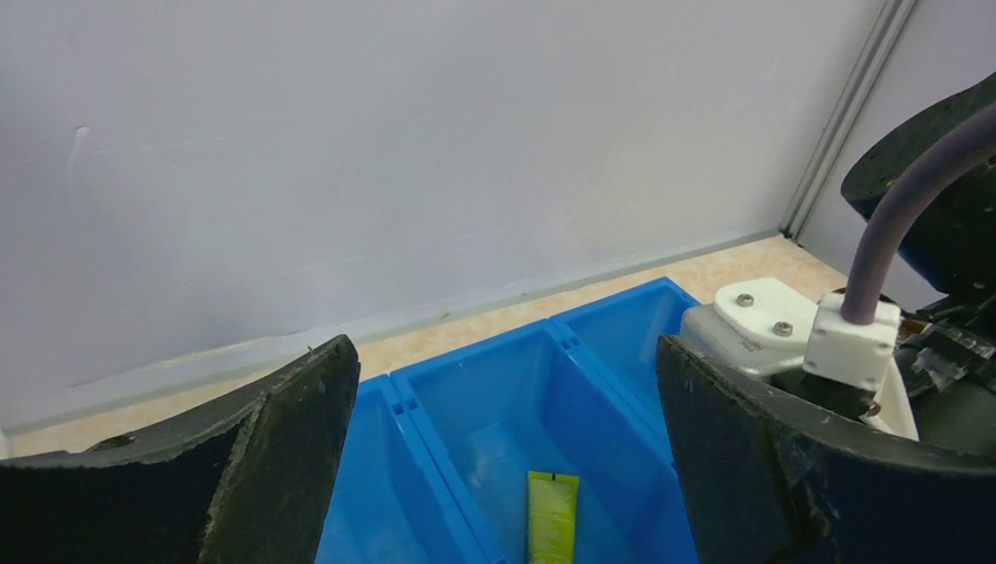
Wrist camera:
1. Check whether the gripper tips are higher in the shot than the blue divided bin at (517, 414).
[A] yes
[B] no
A
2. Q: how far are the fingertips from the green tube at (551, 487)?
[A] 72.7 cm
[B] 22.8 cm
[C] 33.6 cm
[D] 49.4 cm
C
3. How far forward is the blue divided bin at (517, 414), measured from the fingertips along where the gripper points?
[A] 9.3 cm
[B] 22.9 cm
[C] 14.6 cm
C
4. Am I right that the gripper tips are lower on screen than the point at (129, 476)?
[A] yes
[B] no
B
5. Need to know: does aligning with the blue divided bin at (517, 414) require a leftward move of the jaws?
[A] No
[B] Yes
A
